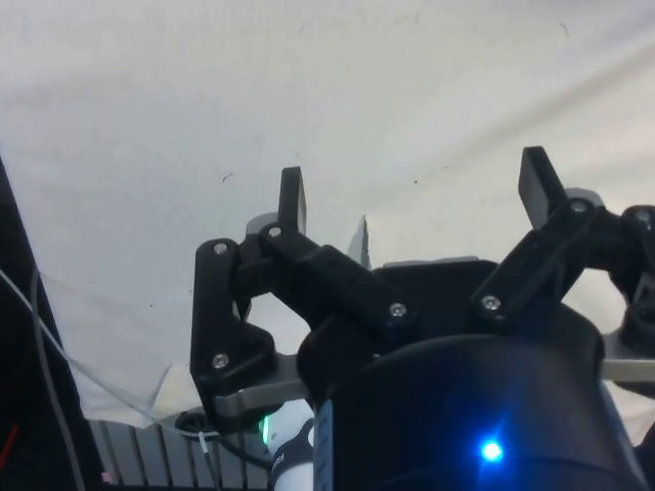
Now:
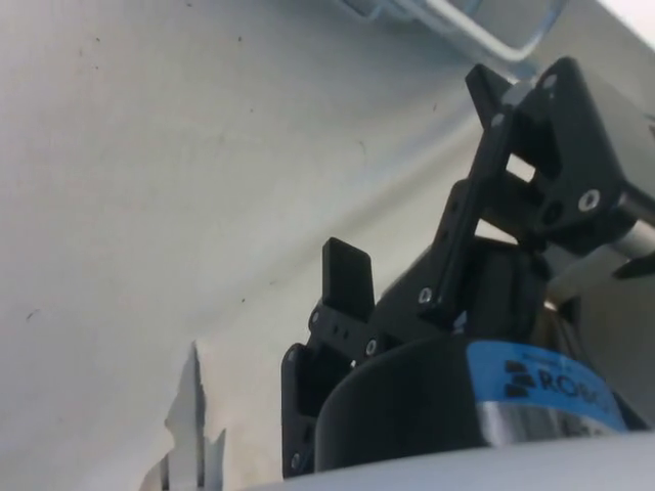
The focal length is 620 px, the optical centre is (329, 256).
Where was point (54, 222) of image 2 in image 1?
[253, 94]
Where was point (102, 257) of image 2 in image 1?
[292, 130]
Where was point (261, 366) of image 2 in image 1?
[424, 246]
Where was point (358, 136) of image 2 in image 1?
[564, 19]
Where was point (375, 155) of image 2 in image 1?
[578, 41]
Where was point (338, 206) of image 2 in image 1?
[528, 94]
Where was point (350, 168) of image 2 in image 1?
[549, 54]
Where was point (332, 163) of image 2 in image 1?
[529, 47]
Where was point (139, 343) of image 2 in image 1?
[316, 212]
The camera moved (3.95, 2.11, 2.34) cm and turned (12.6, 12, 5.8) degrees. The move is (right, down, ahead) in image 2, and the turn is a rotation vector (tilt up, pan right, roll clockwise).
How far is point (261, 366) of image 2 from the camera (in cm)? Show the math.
Same point in image 1: (424, 246)
Lens distortion: small
With the camera's turn undone = (424, 246) rotated by (-12.6, -12, -5.8) degrees = (299, 381)
Shift in x = 299 - 261 = 38 px
Pixels from centre = 299 - 329 = -30 px
Depth = (focal length * move right - pixels from centre * move ahead) / shift = (620 * 3.95 - (-30) * 2.34) / 38 = (2449 - (-70.2)) / 38 = 2519.2 / 38 = 66.3 cm
